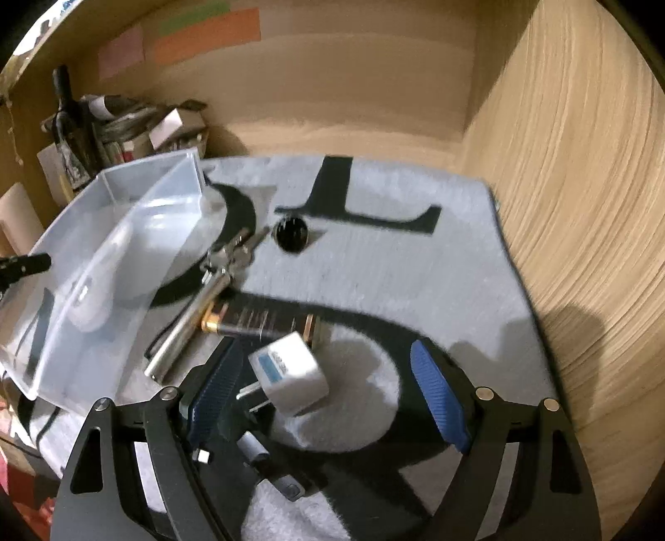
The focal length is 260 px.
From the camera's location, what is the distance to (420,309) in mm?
177

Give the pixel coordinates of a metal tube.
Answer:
[186,325]

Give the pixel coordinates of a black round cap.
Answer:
(292, 234)

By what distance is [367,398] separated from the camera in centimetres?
13.5

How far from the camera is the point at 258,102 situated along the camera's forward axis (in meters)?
0.335

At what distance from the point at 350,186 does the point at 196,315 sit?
222mm

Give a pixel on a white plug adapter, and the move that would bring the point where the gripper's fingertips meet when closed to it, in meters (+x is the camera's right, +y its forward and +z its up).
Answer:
(290, 375), offset (-0.017, -0.019, -0.008)

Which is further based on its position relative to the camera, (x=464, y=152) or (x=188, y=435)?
(x=464, y=152)

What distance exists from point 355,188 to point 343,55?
21.4 cm

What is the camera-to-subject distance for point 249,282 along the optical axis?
198 millimetres

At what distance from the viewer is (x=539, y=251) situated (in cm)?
16.2

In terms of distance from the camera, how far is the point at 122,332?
0.159 m

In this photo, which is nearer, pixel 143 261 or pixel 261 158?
pixel 143 261

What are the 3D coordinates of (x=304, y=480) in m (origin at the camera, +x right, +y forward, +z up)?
(-0.011, 0.102, -0.105)

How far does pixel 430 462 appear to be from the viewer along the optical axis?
0.104 meters

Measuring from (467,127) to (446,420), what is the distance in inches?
15.53

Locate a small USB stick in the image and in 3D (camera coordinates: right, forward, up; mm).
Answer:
[270,466], at (-28, 103, -97)

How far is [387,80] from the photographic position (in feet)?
0.938

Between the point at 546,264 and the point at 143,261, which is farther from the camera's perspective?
the point at 143,261

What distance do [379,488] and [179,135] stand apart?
48.9 centimetres

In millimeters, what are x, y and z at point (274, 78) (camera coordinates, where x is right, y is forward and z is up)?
(-78, 304, 304)
